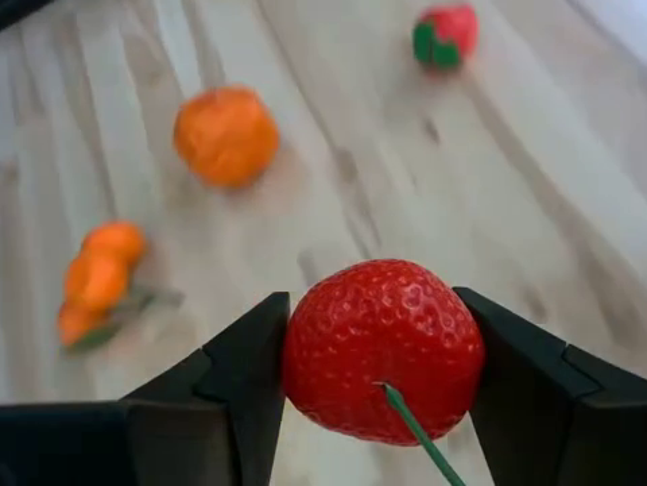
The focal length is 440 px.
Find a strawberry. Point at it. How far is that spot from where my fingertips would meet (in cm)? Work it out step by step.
Where the fingertips would meet: pixel (379, 316), depth ~ 10.9 cm
Strawberry: pixel (383, 326), depth ~ 7.9 cm
Ahead = object depth - fingertip depth = 7.9 - 10.9 = -3.0 cm
Right of the fingertips ~ -0.2 cm
Down from the fingertips ~ -0.3 cm
Straight-line distance = sqrt(ahead**2 + right**2 + down**2) = sqrt((-3.0)**2 + (-0.2)**2 + (-0.3)**2) = 3.0 cm
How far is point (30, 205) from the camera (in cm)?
39.9
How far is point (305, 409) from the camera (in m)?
0.084
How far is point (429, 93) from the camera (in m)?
0.334
